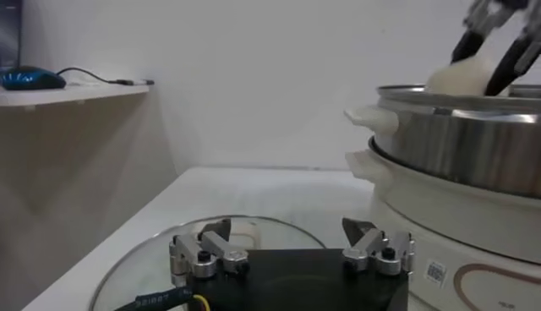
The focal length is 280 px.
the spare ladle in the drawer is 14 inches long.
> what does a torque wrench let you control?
it lets you control how tightly a bolt or nut is turned.
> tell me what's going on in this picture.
a robot gripper is holding a pale, rounded item over a steamer on a white table, with a glass lid lying nearby and a mouse on a shelf to the left.
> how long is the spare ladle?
the spare ladle is 14 inches long.
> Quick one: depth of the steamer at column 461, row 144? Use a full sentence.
From the viewpoint of this photo, the steamer at column 461, row 144 is 22.7 cm away.
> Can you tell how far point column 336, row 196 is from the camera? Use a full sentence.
Relative to the camera, point column 336, row 196 sits at a depth of 55.6 cm.
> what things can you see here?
there's a steamer with a metal tier, a pale round item held by a gripper, a clear round lid, a computer mouse on a shelf, a cable and some black and silver gripper parts.
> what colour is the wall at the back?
the wall is white.
